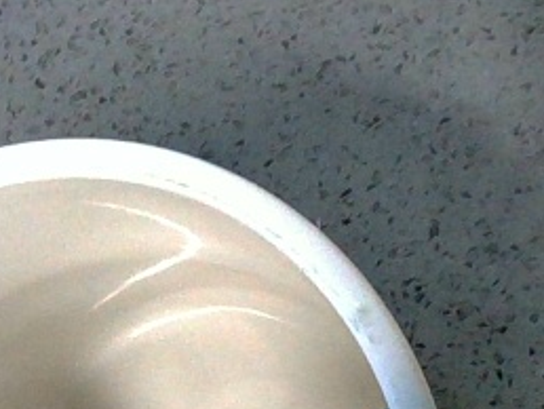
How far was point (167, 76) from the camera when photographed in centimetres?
20.9

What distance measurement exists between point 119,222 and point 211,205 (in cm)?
2.9

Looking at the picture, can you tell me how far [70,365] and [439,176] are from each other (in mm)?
91

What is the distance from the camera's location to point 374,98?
0.20 m

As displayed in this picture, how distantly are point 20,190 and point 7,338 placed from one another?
48 millimetres

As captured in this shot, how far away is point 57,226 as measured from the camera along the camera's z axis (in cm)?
11.9

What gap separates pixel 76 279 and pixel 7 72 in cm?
9.2

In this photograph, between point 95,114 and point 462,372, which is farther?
point 95,114

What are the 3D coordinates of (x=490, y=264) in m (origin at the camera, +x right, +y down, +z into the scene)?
(0.049, 0.014, 0.186)

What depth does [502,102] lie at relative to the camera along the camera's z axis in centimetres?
19.6

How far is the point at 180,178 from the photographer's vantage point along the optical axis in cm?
9.9

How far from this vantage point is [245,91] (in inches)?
8.07

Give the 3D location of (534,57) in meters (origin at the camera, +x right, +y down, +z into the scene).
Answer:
(0.062, -0.035, 0.198)

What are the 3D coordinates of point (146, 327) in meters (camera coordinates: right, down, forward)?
(-0.024, 0.024, 0.165)

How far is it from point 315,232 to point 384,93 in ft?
0.36

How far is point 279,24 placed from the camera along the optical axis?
0.21 meters

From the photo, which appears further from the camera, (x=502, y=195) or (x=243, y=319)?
(x=502, y=195)

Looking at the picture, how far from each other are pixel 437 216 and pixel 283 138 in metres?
0.04

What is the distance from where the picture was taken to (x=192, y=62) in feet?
0.69

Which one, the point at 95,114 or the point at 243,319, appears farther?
the point at 95,114

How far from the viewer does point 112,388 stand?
0.17 metres
